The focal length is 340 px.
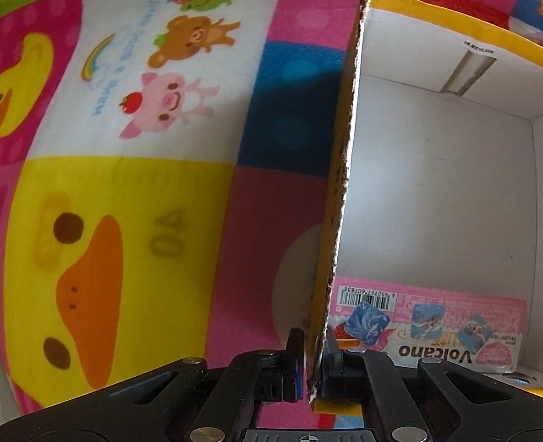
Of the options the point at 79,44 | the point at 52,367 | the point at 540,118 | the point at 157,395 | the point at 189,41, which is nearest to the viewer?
the point at 157,395

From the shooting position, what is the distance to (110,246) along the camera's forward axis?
0.202 metres

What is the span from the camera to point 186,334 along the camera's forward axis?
18.9 cm

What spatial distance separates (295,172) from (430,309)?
4.30 inches

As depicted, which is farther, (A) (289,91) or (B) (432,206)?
(A) (289,91)

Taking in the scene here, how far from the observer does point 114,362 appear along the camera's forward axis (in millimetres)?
188

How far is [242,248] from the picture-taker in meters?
0.197

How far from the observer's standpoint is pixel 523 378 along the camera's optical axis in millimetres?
133

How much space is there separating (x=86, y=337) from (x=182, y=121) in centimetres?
15.3

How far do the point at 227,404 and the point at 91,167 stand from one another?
204 millimetres

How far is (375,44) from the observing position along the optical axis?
16.2 centimetres

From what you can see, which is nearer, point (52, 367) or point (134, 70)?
point (52, 367)

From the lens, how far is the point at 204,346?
187 millimetres

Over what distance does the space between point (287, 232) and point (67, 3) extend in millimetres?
325

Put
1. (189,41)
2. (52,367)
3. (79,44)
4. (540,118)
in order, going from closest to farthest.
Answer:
(540,118) → (52,367) → (189,41) → (79,44)

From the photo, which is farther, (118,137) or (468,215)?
(118,137)

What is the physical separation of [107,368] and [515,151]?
1.004 ft

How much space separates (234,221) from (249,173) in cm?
3.0

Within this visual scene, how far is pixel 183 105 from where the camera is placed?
21.6 cm

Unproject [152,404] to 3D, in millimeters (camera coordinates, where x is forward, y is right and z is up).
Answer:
(66, -28, -40)

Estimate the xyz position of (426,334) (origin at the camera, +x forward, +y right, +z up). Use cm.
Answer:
(16.1, 8.1, -5.9)

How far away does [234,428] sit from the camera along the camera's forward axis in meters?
0.059

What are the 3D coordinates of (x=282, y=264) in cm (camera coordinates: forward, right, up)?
(19.4, 0.6, -2.4)
